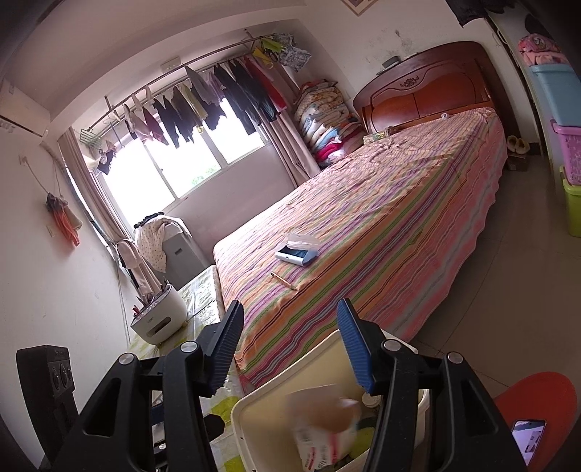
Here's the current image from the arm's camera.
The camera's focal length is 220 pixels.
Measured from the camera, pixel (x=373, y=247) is 0.500 m away.
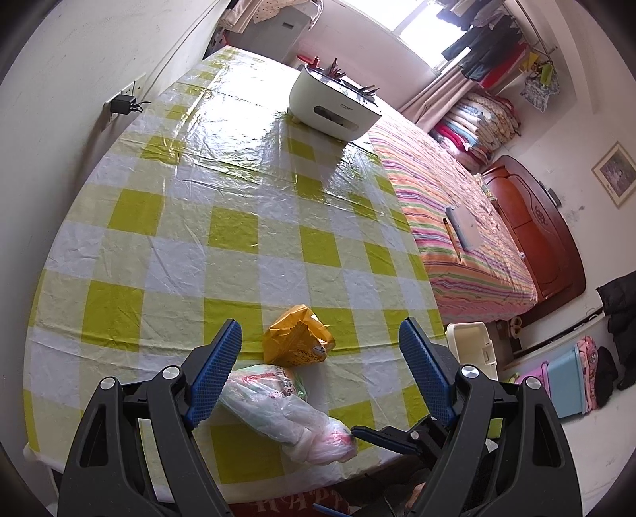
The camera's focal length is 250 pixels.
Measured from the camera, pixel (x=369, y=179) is 0.518 m away.
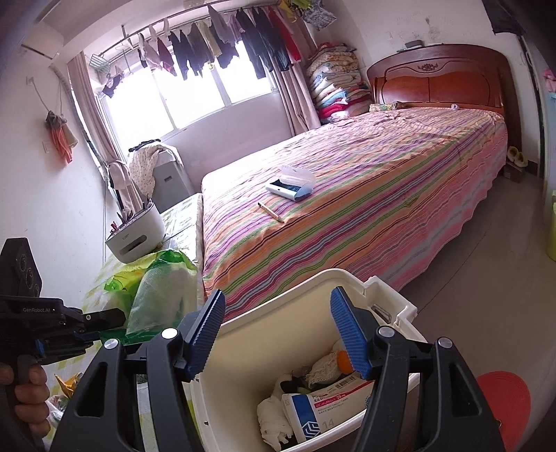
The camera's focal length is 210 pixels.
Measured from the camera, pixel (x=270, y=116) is 2.628 m away.
